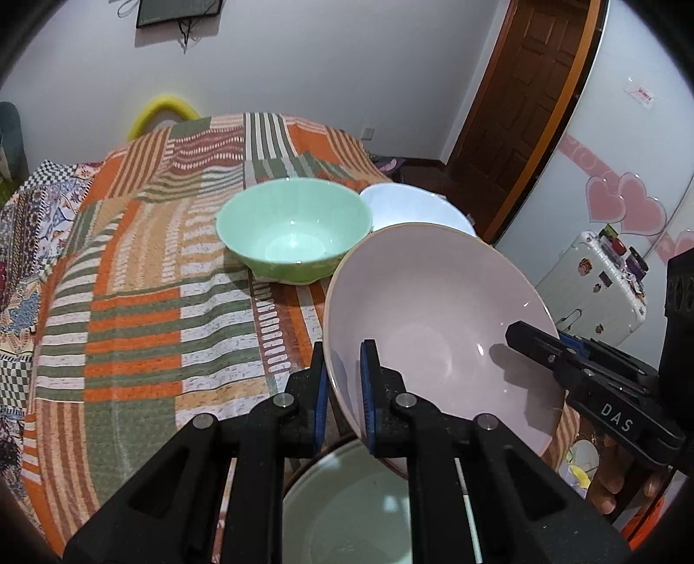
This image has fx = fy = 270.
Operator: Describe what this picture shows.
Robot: A black gripper holds a bowl above a colourful patterned cloth with other bowls around it, in a room with pale walls and a brown door.
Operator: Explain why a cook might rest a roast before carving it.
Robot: Resting lets the juices settle back into the meat, so less runs out when it is cut.
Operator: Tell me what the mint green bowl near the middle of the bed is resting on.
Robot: It is resting on a striped, patchwork-patterned cloth.
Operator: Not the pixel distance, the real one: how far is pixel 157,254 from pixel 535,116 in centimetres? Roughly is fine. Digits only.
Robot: 208
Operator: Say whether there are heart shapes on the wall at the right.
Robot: Yes, there are pink hearts on the wall.
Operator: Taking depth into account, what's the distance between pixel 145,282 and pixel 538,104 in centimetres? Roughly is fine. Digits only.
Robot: 214
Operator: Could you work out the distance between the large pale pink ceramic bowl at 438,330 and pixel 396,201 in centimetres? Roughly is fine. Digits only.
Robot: 21
